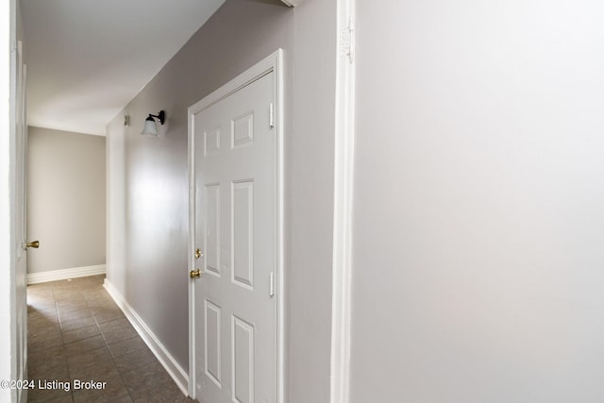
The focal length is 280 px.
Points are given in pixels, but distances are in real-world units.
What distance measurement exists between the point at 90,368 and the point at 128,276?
119cm

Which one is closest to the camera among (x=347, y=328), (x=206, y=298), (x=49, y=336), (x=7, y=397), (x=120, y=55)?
(x=7, y=397)

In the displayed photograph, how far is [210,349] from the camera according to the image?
1765mm

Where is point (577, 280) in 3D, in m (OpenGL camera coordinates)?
(0.54, -0.16, -0.56)

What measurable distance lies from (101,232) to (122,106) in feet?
8.95

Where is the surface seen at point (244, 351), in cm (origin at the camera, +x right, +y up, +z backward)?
(-30, -78, -148)

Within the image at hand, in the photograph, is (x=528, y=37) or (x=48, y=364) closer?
(x=528, y=37)

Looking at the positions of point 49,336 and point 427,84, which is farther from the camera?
point 49,336

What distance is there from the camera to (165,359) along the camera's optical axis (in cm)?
234

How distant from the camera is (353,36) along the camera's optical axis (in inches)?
37.2

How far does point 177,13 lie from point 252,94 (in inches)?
35.1

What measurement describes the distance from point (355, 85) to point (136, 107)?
2989 mm

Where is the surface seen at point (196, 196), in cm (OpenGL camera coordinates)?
(-70, 3, -189)

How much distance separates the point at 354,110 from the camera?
37.5 inches

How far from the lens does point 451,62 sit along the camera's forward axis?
2.38ft

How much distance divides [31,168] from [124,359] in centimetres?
385

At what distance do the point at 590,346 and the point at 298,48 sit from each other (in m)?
1.20

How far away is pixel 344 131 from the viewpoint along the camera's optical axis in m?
0.97

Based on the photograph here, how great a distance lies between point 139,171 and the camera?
304cm

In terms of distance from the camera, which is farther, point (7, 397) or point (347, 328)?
point (347, 328)

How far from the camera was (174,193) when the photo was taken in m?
2.26

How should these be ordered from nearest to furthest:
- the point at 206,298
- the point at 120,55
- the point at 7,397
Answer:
the point at 7,397 → the point at 206,298 → the point at 120,55

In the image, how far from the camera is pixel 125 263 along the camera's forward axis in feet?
11.3
